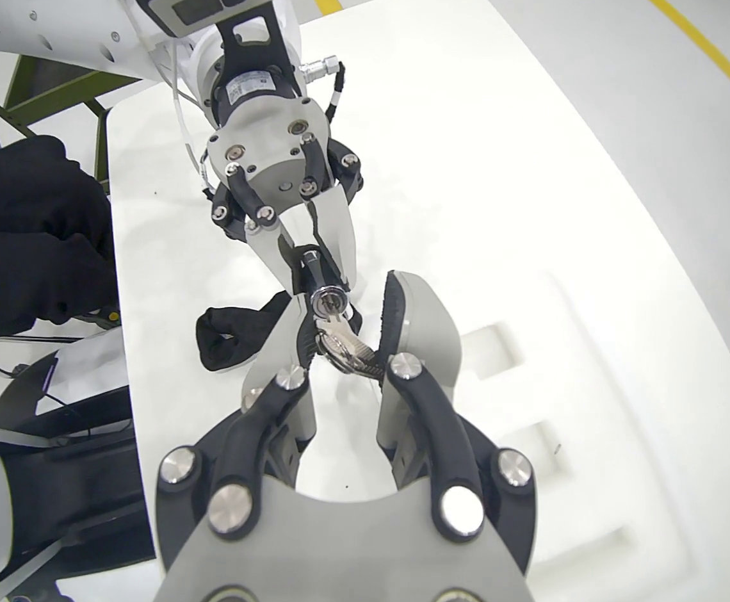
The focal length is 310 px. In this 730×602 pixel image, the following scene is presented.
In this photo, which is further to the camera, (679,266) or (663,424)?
(679,266)

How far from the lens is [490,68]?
0.38 meters

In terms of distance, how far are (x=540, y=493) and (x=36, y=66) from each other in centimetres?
151.7

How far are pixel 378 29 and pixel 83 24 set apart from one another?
37.2cm

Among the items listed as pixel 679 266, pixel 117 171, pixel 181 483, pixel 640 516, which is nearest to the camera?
pixel 181 483

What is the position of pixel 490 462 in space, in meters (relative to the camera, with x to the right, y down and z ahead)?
(0.030, 0.039, 0.072)

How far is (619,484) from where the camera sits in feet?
0.76

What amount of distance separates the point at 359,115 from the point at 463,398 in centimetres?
35.6

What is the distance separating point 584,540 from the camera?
22.5 centimetres

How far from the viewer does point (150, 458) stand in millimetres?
308

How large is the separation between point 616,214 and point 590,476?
0.27 meters

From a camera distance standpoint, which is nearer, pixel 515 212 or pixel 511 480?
pixel 511 480

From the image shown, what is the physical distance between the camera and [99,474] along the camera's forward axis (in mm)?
574

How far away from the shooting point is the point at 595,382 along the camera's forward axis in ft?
0.83

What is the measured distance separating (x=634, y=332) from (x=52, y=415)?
95.3 centimetres

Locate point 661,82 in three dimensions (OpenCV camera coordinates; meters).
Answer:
(1.153, -0.847, 1.070)

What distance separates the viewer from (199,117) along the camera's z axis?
0.41m

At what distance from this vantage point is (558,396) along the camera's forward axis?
254 millimetres

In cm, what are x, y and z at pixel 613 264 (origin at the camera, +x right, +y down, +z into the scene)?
(25.6, -3.8, 30.8)

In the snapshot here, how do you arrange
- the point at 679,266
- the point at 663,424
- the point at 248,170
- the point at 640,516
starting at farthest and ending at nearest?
the point at 679,266 → the point at 663,424 → the point at 640,516 → the point at 248,170

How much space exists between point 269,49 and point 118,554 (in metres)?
0.80

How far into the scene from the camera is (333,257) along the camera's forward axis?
14.7 cm

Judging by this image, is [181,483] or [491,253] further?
[491,253]
